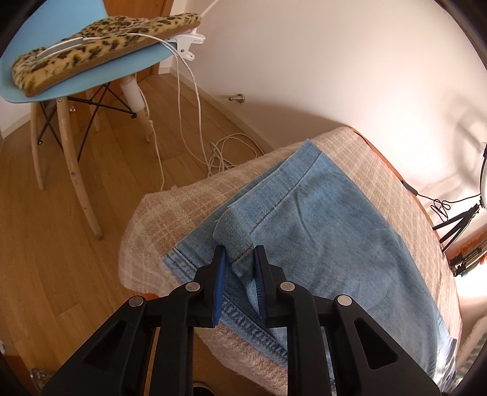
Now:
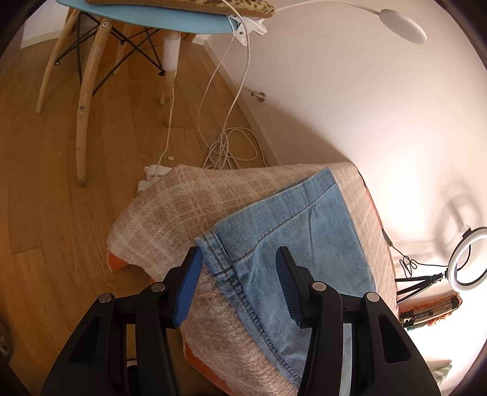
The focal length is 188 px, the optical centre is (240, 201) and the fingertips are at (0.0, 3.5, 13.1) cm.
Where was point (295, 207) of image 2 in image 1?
[274, 197]
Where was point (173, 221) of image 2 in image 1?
[147, 245]
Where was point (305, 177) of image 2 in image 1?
[283, 159]
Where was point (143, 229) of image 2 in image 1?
[134, 259]
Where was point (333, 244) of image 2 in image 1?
[336, 217]
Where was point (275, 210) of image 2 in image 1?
[249, 209]
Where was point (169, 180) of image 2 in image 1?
[140, 211]
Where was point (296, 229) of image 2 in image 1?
[280, 219]
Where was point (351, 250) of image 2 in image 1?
[362, 216]
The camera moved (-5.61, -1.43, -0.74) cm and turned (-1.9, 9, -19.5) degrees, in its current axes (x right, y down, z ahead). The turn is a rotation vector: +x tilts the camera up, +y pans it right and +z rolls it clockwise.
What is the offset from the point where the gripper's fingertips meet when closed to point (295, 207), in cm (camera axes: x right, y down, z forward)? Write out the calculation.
Same point in image 1: (274, 197)
Lens distortion: small
Without the rotation = (274, 197) rotated by (1.9, -9, 19.5) degrees = (245, 197)
Shift in x = 245 - 295 = -50 px
Pixels from centre = 245 - 240 = 5 px
Depth = (focal length * move right - pixels from centre * move ahead) / shift = (188 * (-5.61) - 5 * (-0.74)) / (-50) = (-1054.68 - (-3.7)) / (-50) = -1050.98 / (-50) = 21.0 cm
Right of the camera ~ 6.3 cm
Down from the camera ~ 0.6 cm
From the fingertips = (right, down, depth) - fingertips = (6.3, 0.6, 21.0) - (0.0, 3.5, 13.1) = (6.3, -2.9, 7.9) cm
Is that point where the fingertips would close? no
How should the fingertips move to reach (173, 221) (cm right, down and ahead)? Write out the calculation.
Same point in image 1: (147, 245)
Lens distortion: too large to triangulate
Depth ~ 13.6 cm
Right of the camera ~ -5.1 cm
Down from the camera ~ 1.5 cm
From the fingertips = (right, down, depth) - fingertips = (-5.1, 1.5, 13.6) - (0.0, 3.5, 13.1) = (-5.1, -2.0, 0.5) cm
Is that point where the fingertips would close? no
